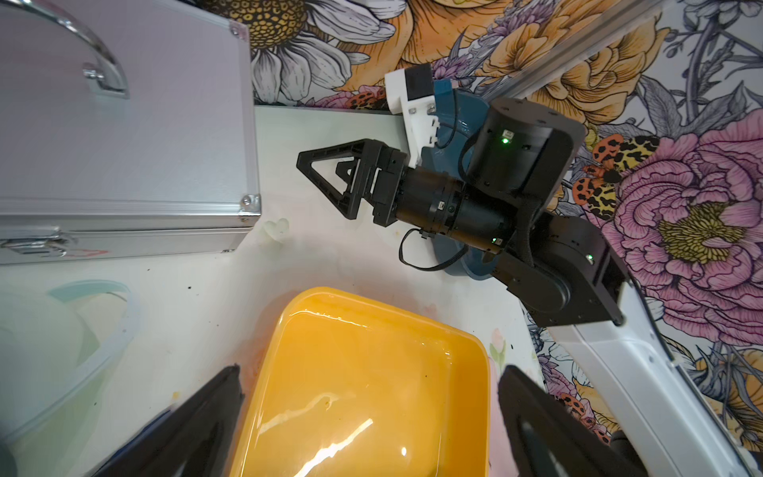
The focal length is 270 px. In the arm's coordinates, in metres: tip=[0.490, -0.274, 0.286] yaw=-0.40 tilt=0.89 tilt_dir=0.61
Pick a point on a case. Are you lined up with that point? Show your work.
Case: pixel (128, 154)
Where the gripper would land if lowered vertically: (247, 328)
Gap right in the picture ≈ -0.103 m
Gap up in the picture ≈ 0.110 m
Picture right, in the arm's axes = (cos(yaw), sin(yaw)) = (cos(-0.40), sin(-0.40)) = (0.921, -0.389)
Picture up, in the arm's axes = (-sin(yaw), cos(yaw)) = (0.389, 0.921)
Move = gap right × picture right + gap up × picture up = -0.103 × (0.921, -0.389) + 0.110 × (0.389, 0.921) = (-0.052, 0.141) m
New position = tip + move = (0.490, -0.274) + (-0.052, 0.141) = (0.438, -0.133) m
Length of the move = √((-0.052)² + 0.141²) = 0.150 m
Lined up (within 0.02 m)? 0.150 ≥ 0.02, so no
